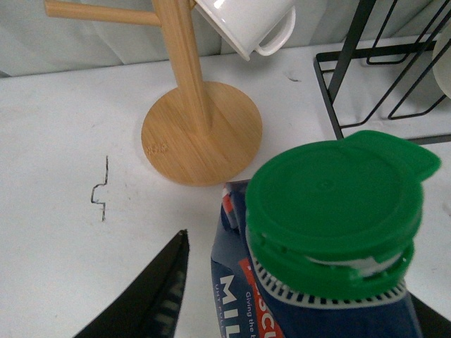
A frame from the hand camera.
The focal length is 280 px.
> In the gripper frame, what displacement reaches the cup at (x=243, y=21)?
0.3 centimetres to the right, then 6.4 centimetres up, then 12.6 centimetres forward
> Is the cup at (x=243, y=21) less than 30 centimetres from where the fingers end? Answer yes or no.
yes
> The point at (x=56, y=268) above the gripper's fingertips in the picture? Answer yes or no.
no
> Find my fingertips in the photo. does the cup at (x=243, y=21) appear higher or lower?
higher
